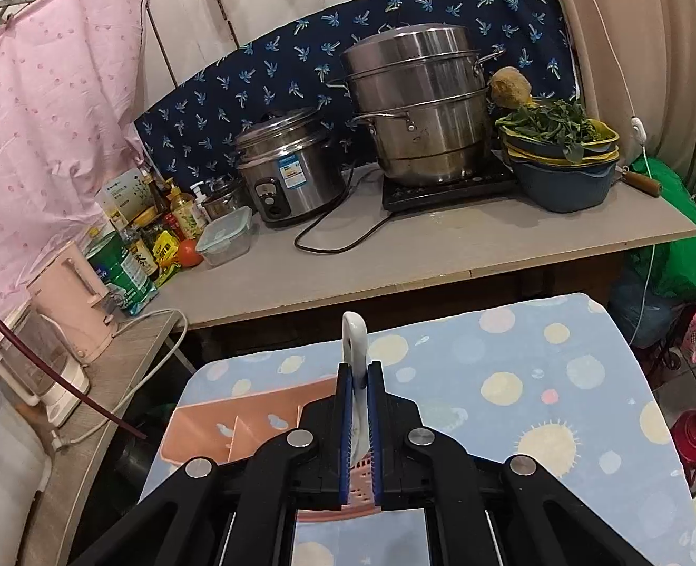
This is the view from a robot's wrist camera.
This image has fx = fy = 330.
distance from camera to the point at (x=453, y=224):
0.573 m.
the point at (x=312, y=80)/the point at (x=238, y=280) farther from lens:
The point at (x=312, y=80).
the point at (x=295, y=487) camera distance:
0.060 m.
